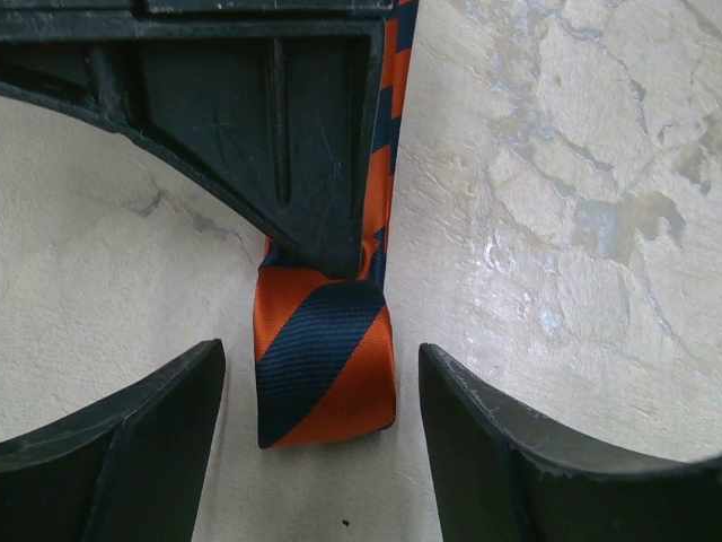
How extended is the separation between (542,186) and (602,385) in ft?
0.257

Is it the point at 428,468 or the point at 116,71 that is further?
the point at 428,468

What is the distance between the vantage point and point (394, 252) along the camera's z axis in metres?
0.181

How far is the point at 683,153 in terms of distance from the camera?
20.9 cm

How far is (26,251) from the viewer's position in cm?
16.2

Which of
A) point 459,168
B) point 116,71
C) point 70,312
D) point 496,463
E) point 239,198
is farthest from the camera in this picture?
point 459,168

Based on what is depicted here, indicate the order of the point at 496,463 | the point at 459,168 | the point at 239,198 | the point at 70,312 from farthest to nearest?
the point at 459,168, the point at 70,312, the point at 239,198, the point at 496,463

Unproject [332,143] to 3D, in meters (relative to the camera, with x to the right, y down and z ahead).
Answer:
(-0.008, -0.033, 0.126)

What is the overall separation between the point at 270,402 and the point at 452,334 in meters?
0.073

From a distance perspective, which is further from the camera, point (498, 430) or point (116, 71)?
point (116, 71)

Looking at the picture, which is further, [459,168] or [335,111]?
[459,168]

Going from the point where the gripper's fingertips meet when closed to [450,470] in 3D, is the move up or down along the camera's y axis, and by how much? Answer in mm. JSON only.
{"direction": "down", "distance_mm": 19}

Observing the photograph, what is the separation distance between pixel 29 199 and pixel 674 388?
242 millimetres

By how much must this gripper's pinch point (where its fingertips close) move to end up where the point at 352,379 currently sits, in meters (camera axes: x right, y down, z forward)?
(0.010, 0.005, -0.014)

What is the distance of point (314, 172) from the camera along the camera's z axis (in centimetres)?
12.9

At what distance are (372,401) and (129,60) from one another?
105mm

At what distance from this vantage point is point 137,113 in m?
0.113

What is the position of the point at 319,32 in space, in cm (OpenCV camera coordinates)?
(-0.9, -5.0, 10.1)

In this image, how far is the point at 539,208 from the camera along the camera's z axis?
0.633 feet

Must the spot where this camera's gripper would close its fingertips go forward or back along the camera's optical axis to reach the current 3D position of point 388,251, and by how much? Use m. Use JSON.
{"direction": "forward", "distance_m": 0.032}

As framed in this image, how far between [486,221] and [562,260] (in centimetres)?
3.2

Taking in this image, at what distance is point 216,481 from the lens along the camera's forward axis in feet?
0.500

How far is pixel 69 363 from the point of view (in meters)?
0.155

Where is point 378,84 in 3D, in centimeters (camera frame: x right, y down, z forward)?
(0.4, -4.3, 11.2)

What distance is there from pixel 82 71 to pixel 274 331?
7.7 centimetres

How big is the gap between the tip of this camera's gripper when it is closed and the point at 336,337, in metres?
0.017

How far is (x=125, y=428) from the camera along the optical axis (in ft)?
0.267
